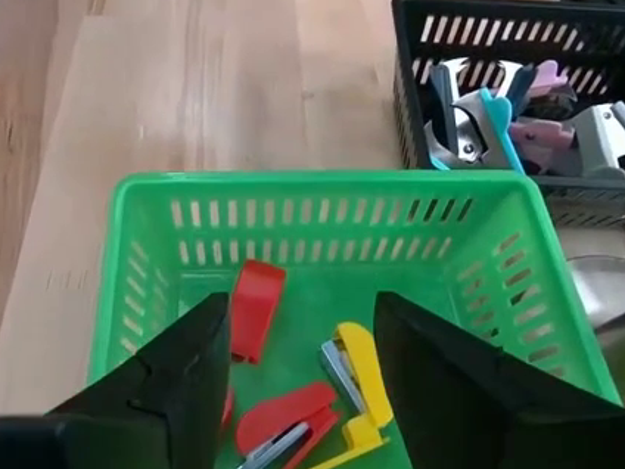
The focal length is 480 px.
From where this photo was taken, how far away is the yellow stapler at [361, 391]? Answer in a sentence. The camera sees the yellow stapler at [361, 391] at a depth of 0.175 m.
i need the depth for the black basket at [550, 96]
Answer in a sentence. Measured from the camera, the black basket at [550, 96] is 0.264 m away.
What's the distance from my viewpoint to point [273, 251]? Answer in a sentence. In camera coordinates, point [273, 251] has a depth of 0.200 m.
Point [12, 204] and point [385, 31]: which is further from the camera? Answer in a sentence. Of the two, point [12, 204] and point [385, 31], the farther is point [385, 31].
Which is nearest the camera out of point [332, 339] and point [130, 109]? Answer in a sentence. Point [332, 339] and point [130, 109] differ in depth, and the closer of them is point [332, 339].
